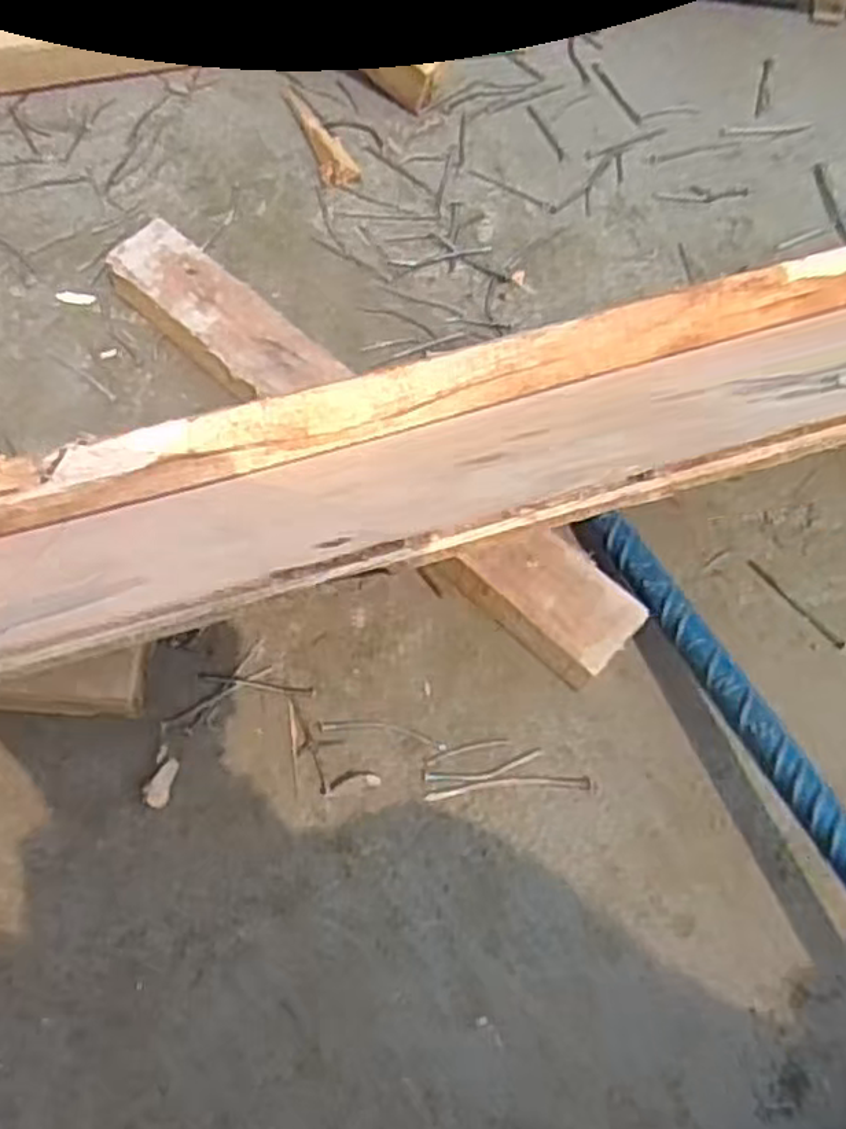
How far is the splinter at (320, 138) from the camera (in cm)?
78.7
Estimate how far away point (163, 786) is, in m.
0.56
